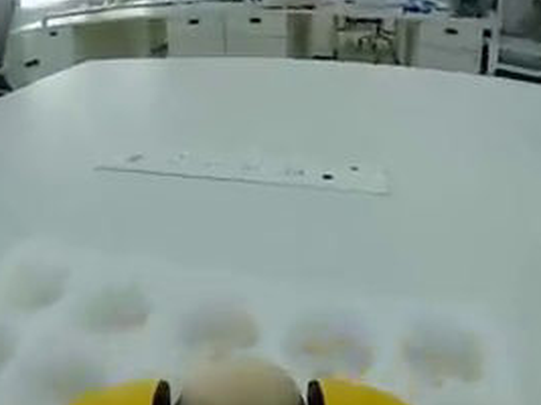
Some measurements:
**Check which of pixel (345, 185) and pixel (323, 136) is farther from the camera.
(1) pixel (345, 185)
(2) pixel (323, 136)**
2

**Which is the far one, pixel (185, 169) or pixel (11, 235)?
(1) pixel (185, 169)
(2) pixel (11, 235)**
1

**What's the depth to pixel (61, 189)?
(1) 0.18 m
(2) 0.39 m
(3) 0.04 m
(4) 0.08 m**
2

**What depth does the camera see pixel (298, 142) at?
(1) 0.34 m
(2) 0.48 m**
2

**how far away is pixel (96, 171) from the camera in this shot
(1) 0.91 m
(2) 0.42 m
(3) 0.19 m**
2

